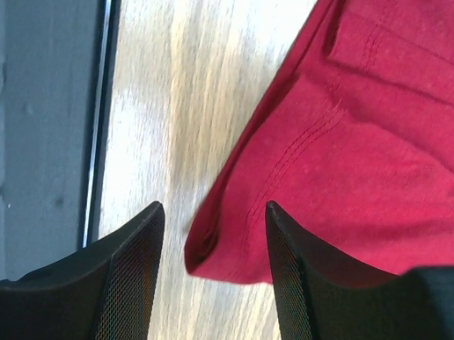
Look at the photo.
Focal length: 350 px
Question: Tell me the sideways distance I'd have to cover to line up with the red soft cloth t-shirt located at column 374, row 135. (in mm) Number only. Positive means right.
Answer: +83

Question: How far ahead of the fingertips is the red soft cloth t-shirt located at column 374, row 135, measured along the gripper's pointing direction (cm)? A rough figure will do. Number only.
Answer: 4

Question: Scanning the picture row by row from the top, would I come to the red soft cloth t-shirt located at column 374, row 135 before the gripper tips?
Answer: yes

